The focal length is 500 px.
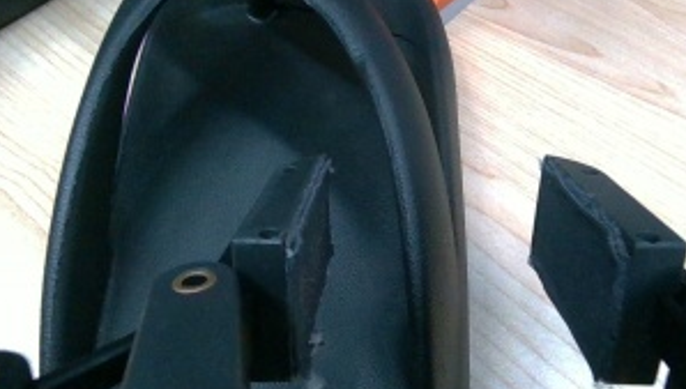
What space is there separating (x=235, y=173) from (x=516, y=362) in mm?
103

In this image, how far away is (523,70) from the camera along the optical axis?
0.713ft

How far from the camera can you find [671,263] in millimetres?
68

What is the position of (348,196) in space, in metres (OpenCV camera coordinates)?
(0.002, 0.001, 0.135)

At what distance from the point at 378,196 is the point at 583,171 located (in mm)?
56

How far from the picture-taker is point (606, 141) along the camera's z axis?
197 mm

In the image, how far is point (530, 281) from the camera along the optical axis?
16.5 cm

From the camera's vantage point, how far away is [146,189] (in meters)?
0.147

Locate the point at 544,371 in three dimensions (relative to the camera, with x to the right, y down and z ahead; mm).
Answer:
(62, 54, 150)

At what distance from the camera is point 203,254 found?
141 millimetres

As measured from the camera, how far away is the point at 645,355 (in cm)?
7.3

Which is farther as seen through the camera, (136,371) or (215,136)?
(215,136)

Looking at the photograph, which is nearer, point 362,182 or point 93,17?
point 362,182

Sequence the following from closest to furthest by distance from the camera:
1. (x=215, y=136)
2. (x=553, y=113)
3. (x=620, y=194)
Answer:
(x=620, y=194) → (x=215, y=136) → (x=553, y=113)

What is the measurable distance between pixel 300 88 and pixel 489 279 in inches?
3.45

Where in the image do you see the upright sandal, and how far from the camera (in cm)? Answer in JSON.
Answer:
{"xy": [245, 130], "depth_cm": 15.7}

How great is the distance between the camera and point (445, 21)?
228 millimetres

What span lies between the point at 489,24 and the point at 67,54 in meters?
0.186
